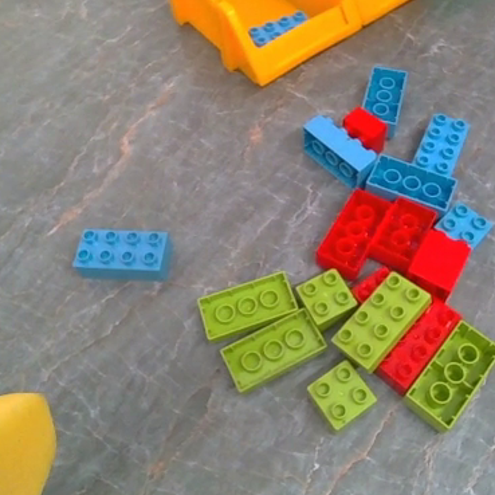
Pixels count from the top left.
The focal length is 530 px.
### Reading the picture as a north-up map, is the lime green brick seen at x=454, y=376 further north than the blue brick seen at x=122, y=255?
No

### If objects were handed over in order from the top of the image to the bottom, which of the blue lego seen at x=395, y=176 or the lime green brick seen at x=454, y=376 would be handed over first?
The blue lego

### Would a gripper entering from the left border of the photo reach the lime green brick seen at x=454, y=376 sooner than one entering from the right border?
No

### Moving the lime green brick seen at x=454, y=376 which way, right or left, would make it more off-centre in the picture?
Right

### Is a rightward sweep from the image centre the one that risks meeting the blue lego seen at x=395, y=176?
Yes

